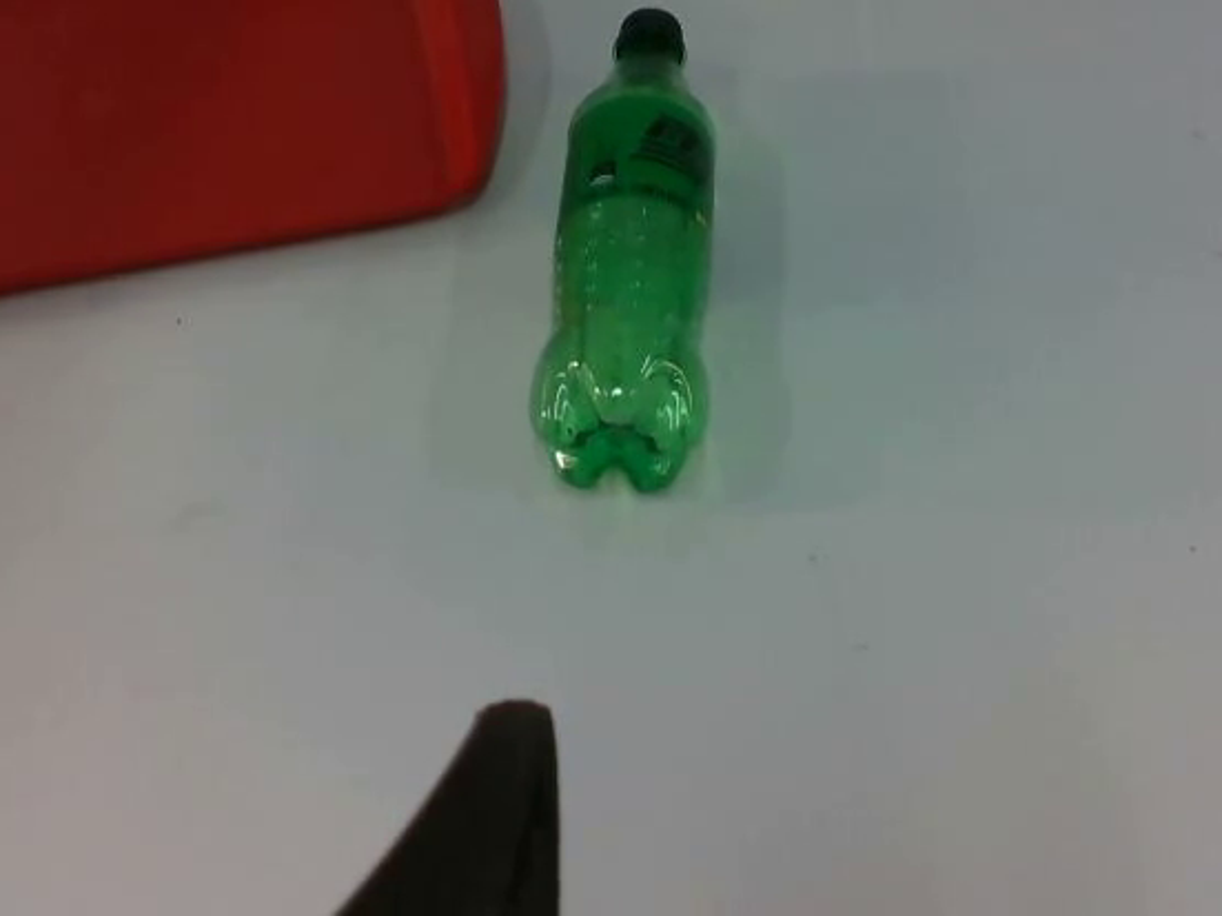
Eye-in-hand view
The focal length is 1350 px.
Prompt: Relative to the camera, what is the 3D location of the green bottle? Give three values in metres along the axes x right, y forward, z up.
Response: (0.002, 0.454, 0.015)

